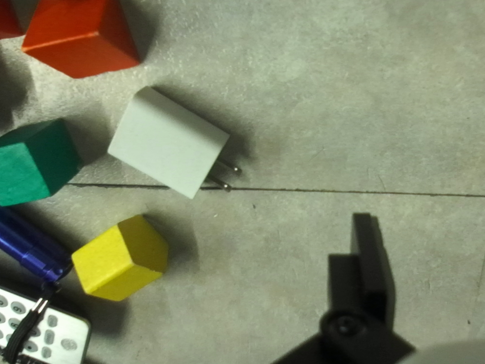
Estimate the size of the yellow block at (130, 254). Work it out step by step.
Real span ≈ 5.4 cm
Edge pixels: (81, 285), (161, 236)
Span in the image = √((161 − 81)² + (285 − 236)²) = 94 px
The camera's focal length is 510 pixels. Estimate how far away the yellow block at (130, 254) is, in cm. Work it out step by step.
Depth = focal length × real span / span in the image = 510 × 5.4 / 94 = 29.3 cm
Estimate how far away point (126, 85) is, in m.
0.28
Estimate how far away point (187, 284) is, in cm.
34.3
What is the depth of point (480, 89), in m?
0.27
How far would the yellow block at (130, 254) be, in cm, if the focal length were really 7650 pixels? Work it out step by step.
Depth = focal length × real span / span in the image = 7650 × 5.4 / 94 = 439.5 cm
